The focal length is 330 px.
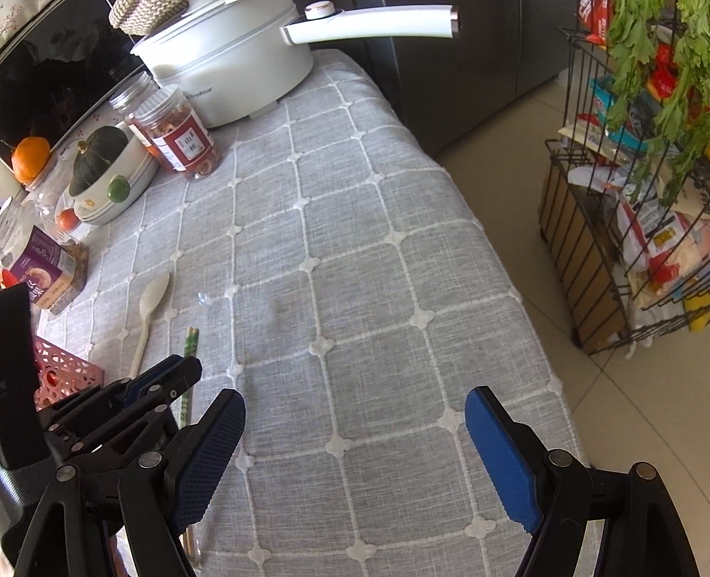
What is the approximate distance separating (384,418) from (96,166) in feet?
1.523

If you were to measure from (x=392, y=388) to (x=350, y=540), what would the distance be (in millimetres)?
105

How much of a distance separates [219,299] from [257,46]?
1.009 feet

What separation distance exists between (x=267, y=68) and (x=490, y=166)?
511 mm

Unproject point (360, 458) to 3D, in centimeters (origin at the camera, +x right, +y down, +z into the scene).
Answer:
(0.2, 9.9, 19.0)

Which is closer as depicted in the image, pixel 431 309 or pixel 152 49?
pixel 431 309

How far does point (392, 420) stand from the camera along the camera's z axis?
19.7cm

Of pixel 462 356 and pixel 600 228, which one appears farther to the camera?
pixel 600 228

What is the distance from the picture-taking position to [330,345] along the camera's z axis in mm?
231

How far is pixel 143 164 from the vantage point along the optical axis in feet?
1.162

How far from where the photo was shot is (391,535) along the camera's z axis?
162 millimetres

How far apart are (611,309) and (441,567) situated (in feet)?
1.113

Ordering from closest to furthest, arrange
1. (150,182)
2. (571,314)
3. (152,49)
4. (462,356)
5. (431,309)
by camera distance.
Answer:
(462,356)
(431,309)
(152,49)
(150,182)
(571,314)

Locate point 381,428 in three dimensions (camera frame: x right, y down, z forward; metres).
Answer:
(0.015, 0.081, 0.197)

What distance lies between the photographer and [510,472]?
0.204 feet

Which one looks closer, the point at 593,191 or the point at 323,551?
the point at 323,551

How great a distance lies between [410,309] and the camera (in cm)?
22.8

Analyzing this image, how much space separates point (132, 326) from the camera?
0.943 feet

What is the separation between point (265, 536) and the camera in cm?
17.7

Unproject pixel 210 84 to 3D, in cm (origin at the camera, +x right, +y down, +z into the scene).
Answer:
(-18.2, -26.6, 31.8)

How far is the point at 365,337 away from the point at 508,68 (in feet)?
2.522

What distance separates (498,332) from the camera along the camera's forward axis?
204mm

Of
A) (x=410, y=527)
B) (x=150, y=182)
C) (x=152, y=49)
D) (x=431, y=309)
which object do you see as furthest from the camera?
(x=150, y=182)
